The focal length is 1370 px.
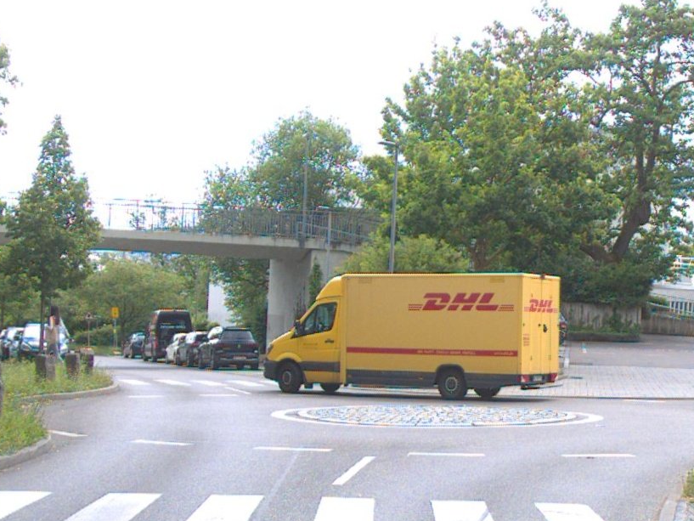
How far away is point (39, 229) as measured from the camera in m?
40.2

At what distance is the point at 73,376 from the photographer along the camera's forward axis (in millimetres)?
29425

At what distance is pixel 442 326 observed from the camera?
1193 inches

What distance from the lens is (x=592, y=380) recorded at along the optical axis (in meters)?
36.0

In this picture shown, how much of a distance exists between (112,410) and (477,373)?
8649 millimetres

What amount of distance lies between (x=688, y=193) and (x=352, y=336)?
109 ft

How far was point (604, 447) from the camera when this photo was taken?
1810 centimetres

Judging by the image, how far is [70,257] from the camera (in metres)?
40.5

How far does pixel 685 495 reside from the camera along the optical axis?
13.0 metres

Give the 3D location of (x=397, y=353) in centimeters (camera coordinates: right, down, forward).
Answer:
(114, 200, 3086)

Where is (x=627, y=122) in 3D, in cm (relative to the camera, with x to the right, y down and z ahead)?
(1392, -650, 6783)

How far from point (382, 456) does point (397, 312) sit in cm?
1433

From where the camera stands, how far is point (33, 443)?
16509mm

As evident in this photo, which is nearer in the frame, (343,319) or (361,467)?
(361,467)

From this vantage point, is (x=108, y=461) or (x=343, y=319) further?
(x=343, y=319)

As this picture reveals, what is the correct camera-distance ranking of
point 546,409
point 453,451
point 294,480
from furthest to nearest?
point 546,409 > point 453,451 > point 294,480

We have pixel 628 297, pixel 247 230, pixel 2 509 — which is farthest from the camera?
pixel 247 230

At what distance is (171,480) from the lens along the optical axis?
14.0 metres

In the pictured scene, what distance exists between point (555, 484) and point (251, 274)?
59786 mm

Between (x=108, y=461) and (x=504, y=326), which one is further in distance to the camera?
(x=504, y=326)

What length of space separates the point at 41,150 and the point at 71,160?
907 mm

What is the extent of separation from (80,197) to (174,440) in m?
23.2

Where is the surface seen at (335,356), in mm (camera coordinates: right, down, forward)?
(-278, 2108, 31742)
